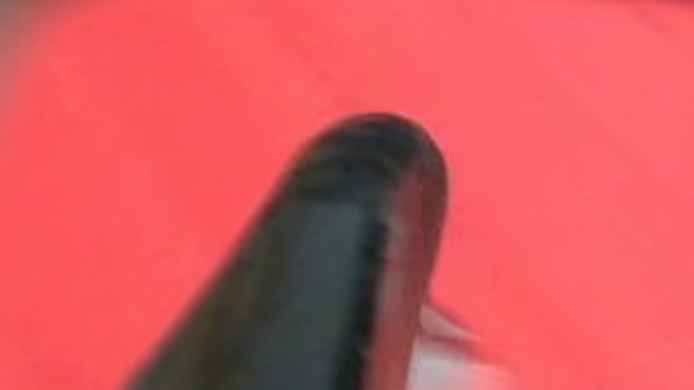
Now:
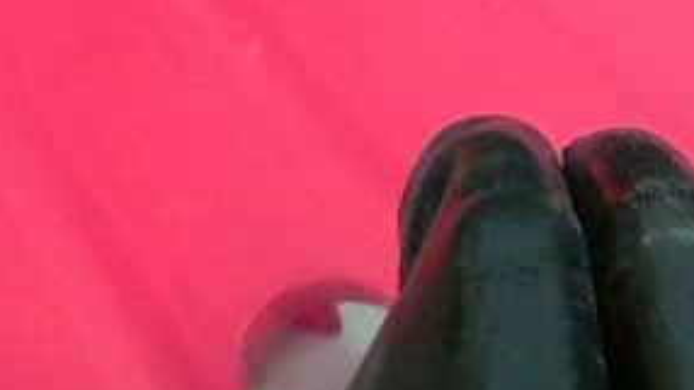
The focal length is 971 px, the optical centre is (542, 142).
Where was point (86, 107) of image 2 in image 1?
[222, 147]
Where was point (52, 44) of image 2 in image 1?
[190, 100]
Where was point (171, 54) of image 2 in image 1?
[282, 110]
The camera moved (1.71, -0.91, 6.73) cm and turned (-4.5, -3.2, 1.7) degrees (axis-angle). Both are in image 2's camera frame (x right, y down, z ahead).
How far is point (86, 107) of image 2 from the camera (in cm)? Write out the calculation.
Match in image 1: (222, 147)
Lens distortion: small
With the camera's turn undone = (222, 147) rotated by (4.5, 3.2, -1.7) degrees = (280, 80)
Parallax in x = 280 - 86 = 194 px
Pixels from centre = 280 - 542 = -262 px
Depth = (focal length * move right - pixels from centre * move ahead) / parallax = (971 * 1.71 - (-262) * 6.73) / 194 = (1660.41 - (-1763.26)) / 194 = 3423.67 / 194 = 17.6 cm
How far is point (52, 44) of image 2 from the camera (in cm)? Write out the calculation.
Match in image 1: (190, 100)
Lens distortion: small
With the camera's turn undone = (190, 100) rotated by (4.5, 3.2, -1.7) degrees = (246, 34)
Parallax in x = 246 - 52 = 194 px
Pixels from centre = 246 - 542 = -296 px
Depth = (focal length * move right - pixels from centre * move ahead) / parallax = (971 * 1.71 - (-296) * 6.73) / 194 = (1660.41 - (-1992.08)) / 194 = 3652.49 / 194 = 18.8 cm
